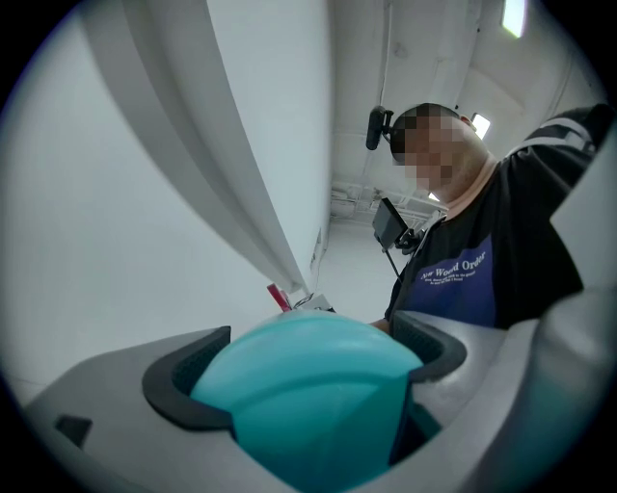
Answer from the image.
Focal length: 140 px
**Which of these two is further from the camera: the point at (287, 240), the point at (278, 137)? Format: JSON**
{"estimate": "point at (287, 240)"}

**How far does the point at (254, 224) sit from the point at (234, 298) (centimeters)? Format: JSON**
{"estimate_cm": 36.0}

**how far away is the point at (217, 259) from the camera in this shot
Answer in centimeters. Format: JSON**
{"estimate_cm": 47.7}

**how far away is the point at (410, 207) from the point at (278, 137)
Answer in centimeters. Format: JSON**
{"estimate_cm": 263.9}

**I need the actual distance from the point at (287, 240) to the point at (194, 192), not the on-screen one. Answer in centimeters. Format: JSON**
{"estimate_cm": 45.8}

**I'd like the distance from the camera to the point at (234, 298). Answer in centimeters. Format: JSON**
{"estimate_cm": 61.3}

